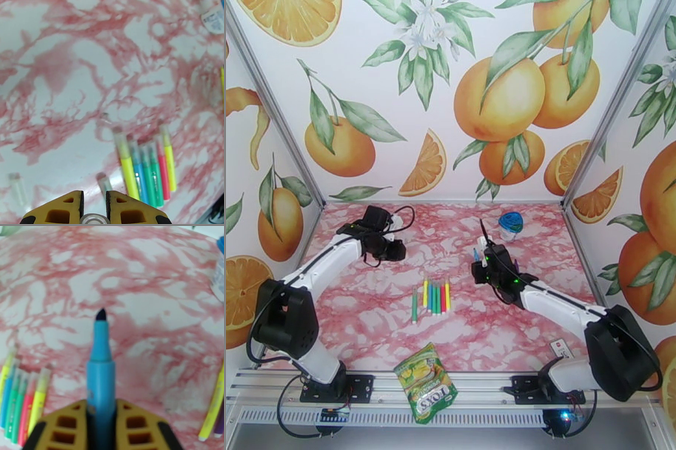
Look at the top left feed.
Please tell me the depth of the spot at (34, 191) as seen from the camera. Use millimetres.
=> 187 millimetres
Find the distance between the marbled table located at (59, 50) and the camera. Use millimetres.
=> 200 millimetres
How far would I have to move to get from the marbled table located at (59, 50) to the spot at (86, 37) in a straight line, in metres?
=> 0.042 metres
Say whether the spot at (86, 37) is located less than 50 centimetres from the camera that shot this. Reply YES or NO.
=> YES
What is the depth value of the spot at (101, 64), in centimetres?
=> 22.3 centimetres
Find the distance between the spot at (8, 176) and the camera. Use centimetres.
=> 17.3 centimetres
